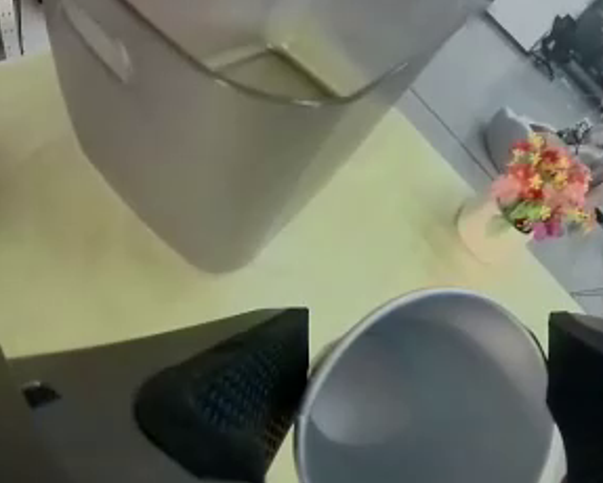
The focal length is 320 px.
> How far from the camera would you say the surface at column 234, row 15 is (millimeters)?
394 millimeters
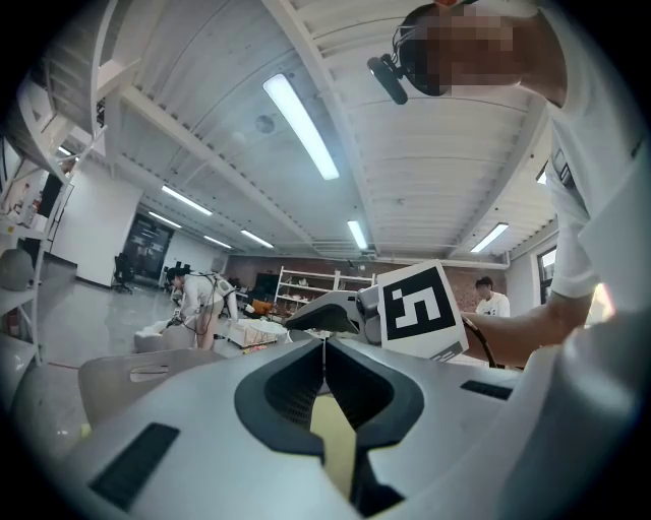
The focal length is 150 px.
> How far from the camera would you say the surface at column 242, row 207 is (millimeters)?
3493 millimeters
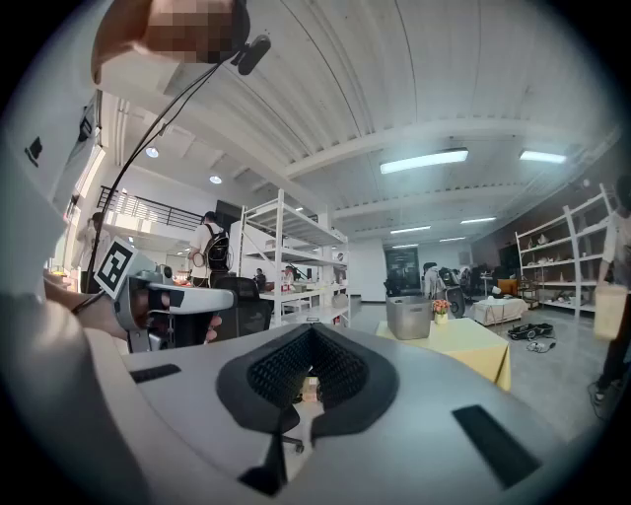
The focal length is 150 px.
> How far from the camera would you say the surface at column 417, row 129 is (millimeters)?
1277 millimeters
